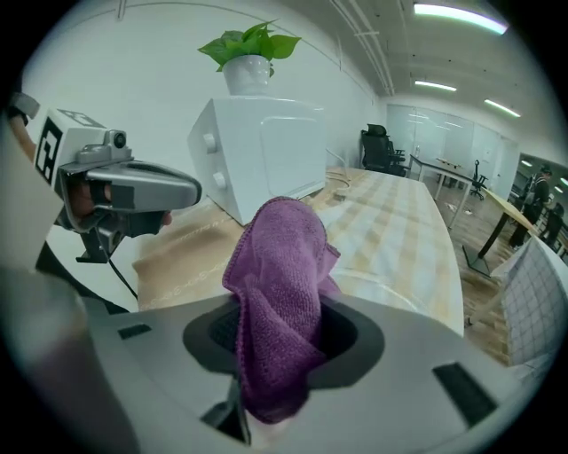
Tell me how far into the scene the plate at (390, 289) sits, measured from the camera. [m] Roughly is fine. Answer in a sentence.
The plate at (390, 289) sits 0.14 meters from the camera.
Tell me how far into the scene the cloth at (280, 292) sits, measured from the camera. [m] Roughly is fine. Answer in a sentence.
The cloth at (280, 292) sits 0.07 meters from the camera.
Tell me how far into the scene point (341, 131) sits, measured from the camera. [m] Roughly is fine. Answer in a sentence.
Point (341, 131) sits 1.83 meters from the camera.
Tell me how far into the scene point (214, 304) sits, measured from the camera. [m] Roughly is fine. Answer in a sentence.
Point (214, 304) sits 0.07 meters from the camera.
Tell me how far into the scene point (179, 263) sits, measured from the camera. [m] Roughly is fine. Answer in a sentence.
Point (179, 263) sits 0.22 meters from the camera.
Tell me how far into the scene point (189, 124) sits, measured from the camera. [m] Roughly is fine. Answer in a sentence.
Point (189, 124) sits 0.60 meters from the camera.
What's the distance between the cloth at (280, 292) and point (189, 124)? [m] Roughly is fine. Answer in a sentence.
A straight line from the cloth at (280, 292) to point (189, 124) would be 1.02 meters long.
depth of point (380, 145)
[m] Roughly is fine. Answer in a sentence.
Measured from the camera, point (380, 145) is 1.46 meters away.
